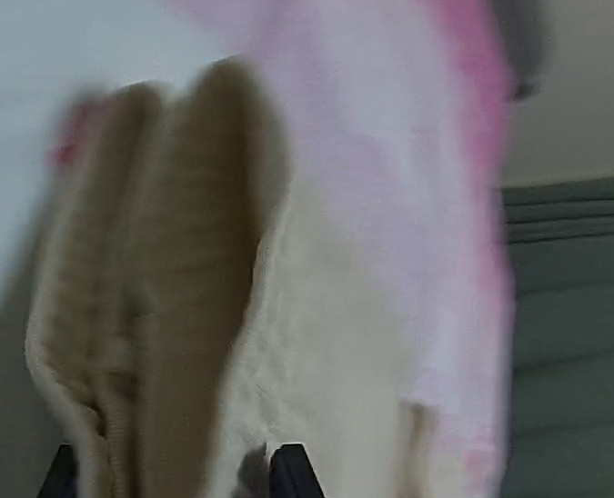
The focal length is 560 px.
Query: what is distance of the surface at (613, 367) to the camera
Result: 175.4 centimetres
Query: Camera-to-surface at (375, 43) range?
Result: 40.6 centimetres
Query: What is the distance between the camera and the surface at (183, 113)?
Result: 14.1 centimetres
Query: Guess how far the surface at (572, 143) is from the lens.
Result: 221.9 centimetres
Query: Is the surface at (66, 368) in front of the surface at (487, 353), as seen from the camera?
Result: yes
